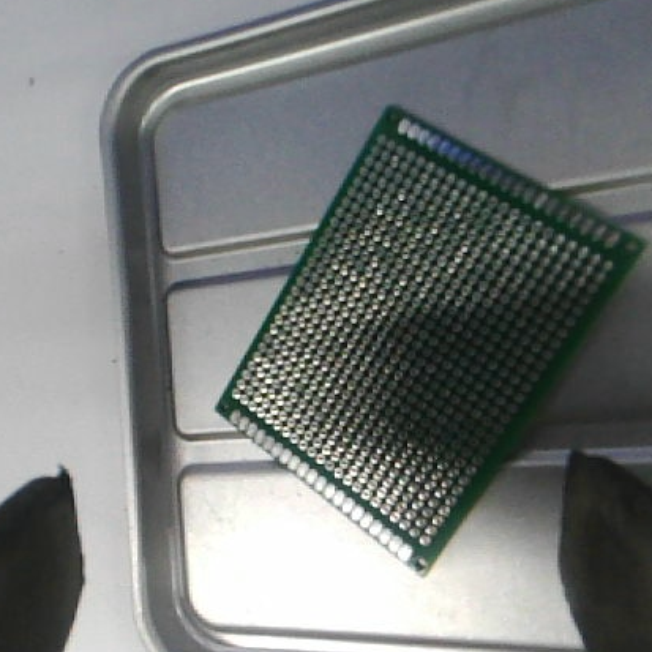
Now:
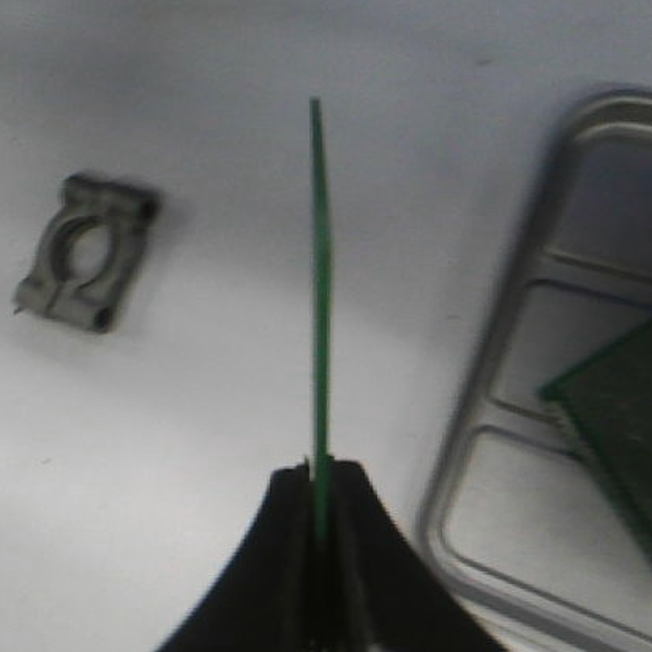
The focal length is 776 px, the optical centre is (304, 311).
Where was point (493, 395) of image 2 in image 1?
[180, 428]
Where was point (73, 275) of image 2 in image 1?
out of view
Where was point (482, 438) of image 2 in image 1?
[187, 481]
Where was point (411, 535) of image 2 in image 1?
[167, 621]
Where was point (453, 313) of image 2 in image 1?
[114, 359]
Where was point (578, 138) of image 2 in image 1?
[144, 122]
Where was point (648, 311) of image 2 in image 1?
[281, 274]
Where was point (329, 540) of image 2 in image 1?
on the gripper
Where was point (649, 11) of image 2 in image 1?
out of view
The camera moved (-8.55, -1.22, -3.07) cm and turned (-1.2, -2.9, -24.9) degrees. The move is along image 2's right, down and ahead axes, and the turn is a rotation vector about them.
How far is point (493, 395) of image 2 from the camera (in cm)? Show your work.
Match in image 1: (180, 428)
Lens distortion: small
With the camera's turn undone = (180, 428) rotated by (1.2, 2.9, 24.9) degrees = (185, 357)
Shift in x = 185 - 493 = -308 px
Pixels from centre = 185 - 304 = -119 px
Depth = (focal length * move right - pixels from centre * move ahead) / shift = (776 * (-8.55) - (-119) * (-3.07)) / (-308) = (-6634.8 - 365.33) / (-308) = -7000.13 / (-308) = 22.7 cm
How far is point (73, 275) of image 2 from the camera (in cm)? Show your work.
Match in image 1: out of view, so can't triangulate
Depth by eye: about 29.5 cm
